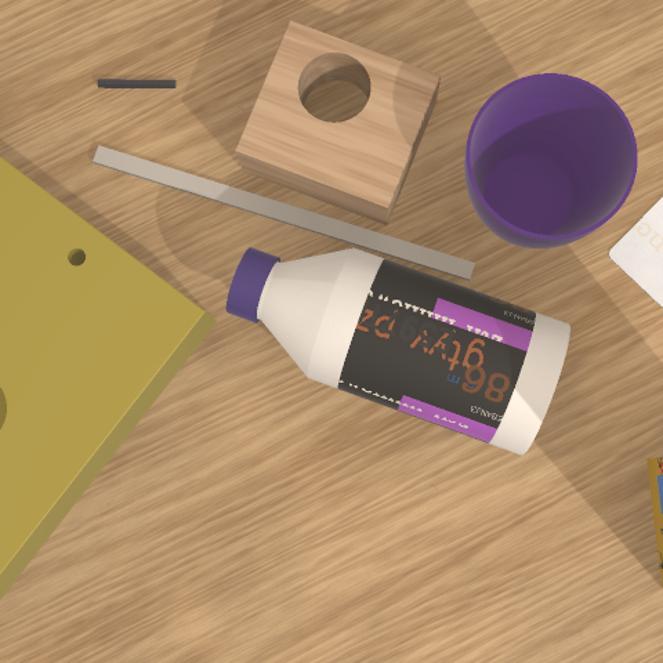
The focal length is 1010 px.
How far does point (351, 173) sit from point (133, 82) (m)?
0.119 m
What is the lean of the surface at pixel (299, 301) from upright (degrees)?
58°
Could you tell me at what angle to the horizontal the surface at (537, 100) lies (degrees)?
83°
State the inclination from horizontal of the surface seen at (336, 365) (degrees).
49°
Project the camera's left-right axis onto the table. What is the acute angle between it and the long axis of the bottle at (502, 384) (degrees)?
20°
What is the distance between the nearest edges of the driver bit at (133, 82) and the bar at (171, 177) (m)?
0.028 m
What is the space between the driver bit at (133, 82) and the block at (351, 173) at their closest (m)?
0.045 m
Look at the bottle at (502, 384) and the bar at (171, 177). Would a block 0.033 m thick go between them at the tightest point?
No
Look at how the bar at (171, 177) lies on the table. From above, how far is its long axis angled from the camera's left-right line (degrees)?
18°
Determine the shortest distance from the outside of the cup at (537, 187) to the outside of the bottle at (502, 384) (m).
0.024 m
